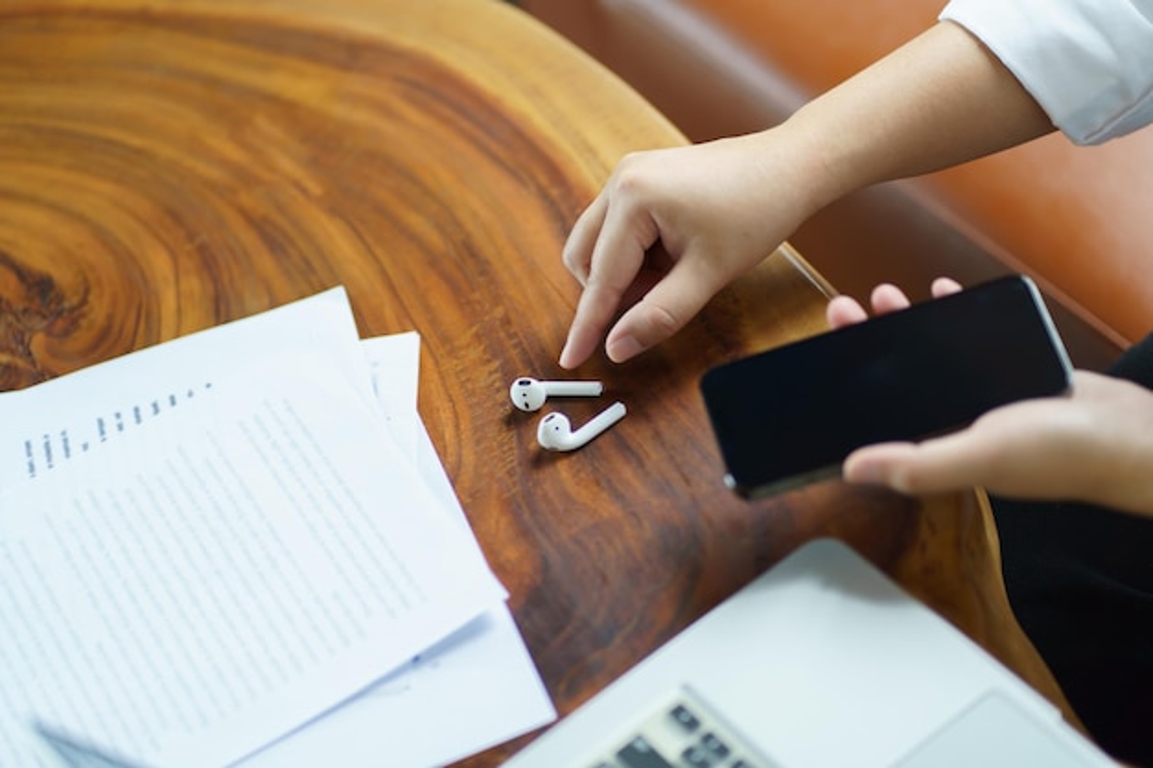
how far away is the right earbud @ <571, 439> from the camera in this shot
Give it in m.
0.73
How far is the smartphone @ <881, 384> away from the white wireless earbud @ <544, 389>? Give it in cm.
15
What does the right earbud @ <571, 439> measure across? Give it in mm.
15
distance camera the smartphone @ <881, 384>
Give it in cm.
67
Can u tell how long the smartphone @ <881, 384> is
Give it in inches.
5
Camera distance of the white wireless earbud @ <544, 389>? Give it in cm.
74
